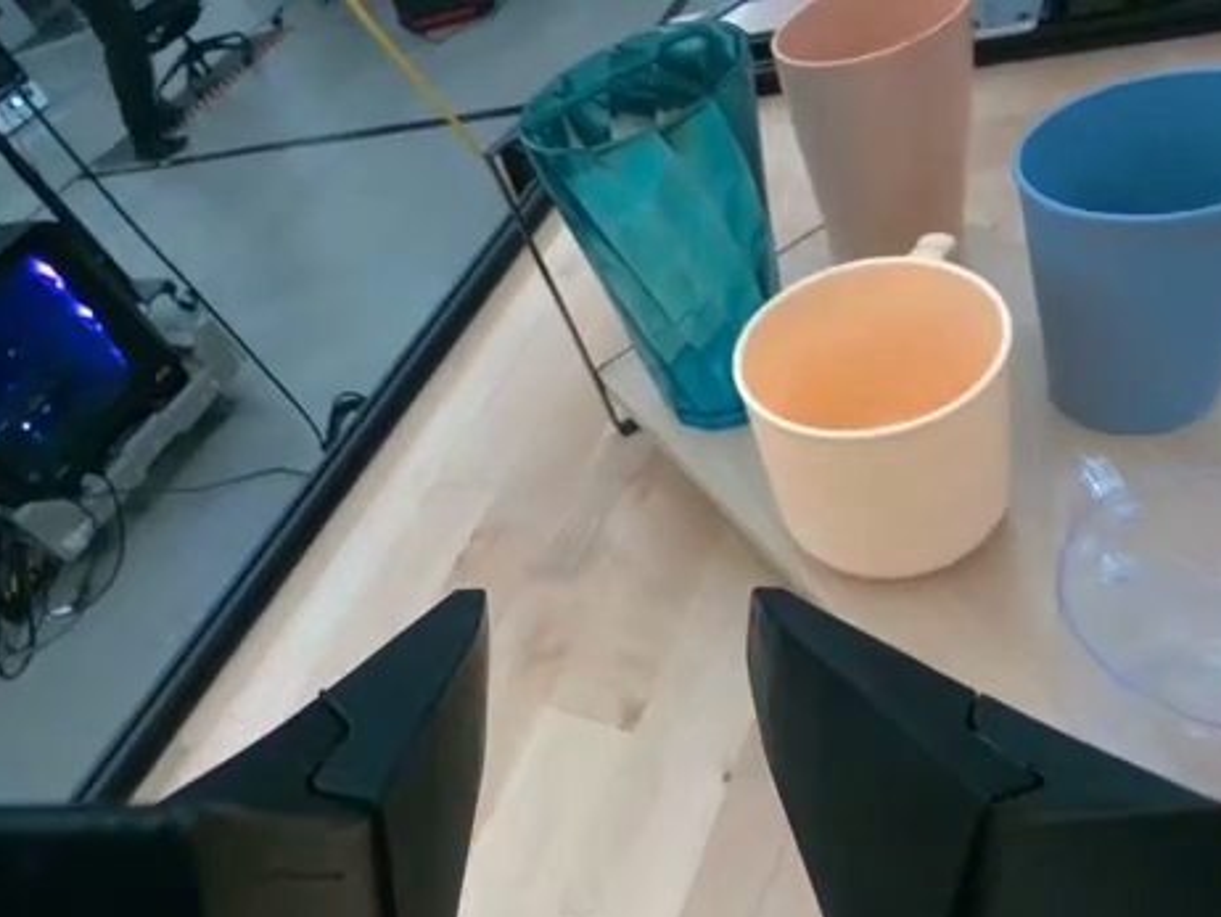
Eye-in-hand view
> the orange cup at (873, 347) how wide
~0.076 metres
> real length of the orange cup at (873, 347)?
~0.110 metres
> What distance is the orange cup at (873, 347) from the camera at?
~0.312 metres
